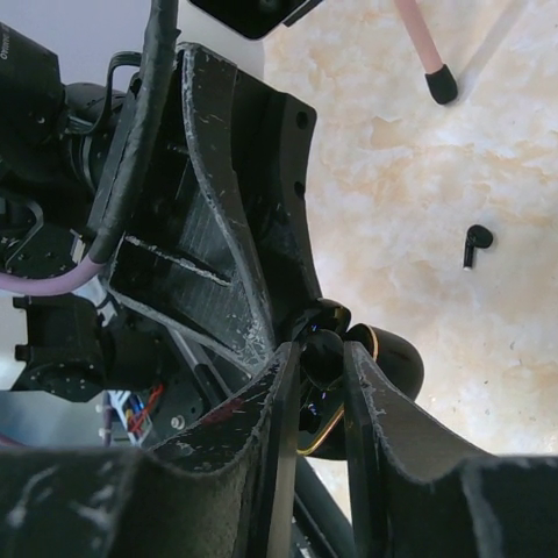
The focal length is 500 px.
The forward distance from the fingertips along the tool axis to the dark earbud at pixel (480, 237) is 165 mm.
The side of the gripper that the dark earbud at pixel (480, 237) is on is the right.
